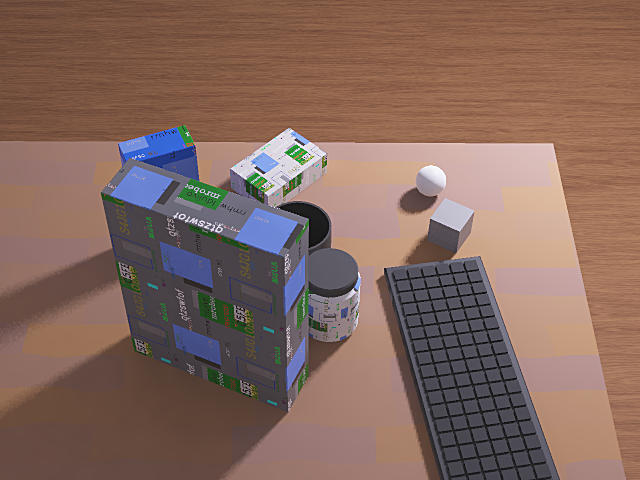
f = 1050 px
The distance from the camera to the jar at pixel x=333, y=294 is 4.0 feet.
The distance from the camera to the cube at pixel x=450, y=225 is 4.5 feet.
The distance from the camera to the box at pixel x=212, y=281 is 3.6 feet.
